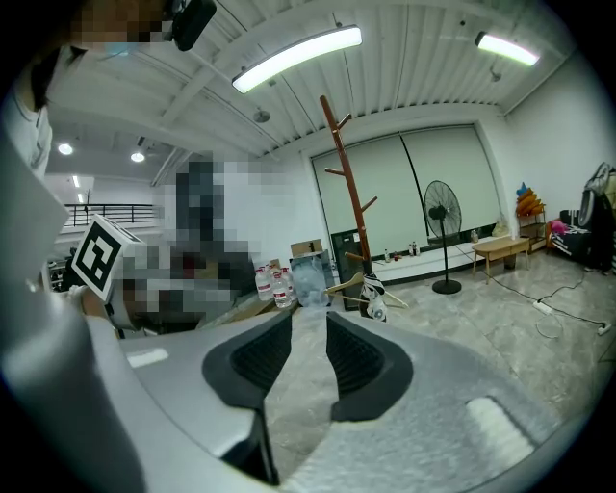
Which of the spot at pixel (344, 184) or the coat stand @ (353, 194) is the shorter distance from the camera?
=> The coat stand @ (353, 194) sits closer.
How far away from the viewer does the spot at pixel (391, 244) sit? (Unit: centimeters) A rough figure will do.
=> That's 224 cm.
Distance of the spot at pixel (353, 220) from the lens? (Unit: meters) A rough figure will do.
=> That's 2.42 m.
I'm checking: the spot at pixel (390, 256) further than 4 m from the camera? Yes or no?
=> no
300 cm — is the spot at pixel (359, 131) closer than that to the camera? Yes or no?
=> yes
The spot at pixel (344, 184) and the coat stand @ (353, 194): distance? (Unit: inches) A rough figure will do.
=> It's about 81 in.
